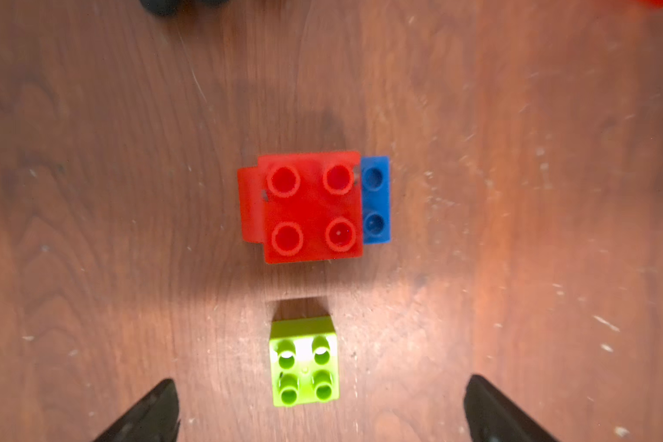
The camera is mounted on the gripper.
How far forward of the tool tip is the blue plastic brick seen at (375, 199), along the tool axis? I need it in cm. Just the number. 3.9
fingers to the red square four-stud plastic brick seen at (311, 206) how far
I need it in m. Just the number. 0.054
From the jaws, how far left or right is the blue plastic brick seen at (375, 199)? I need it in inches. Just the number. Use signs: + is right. +0.8
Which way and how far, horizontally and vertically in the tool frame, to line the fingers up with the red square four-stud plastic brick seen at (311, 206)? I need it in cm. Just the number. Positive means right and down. [-0.4, -5.0]
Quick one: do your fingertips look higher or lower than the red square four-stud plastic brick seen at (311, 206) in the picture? lower
